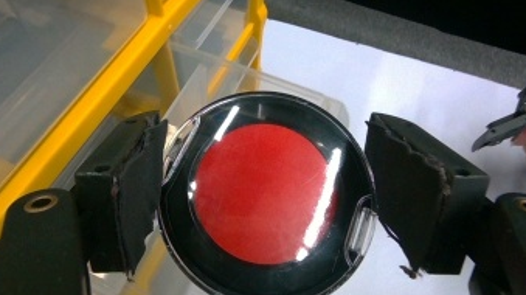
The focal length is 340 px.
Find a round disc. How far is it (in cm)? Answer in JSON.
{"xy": [266, 202], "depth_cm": 8.0}
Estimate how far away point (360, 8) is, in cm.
140.5
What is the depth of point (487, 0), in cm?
108.9
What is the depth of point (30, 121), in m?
0.118
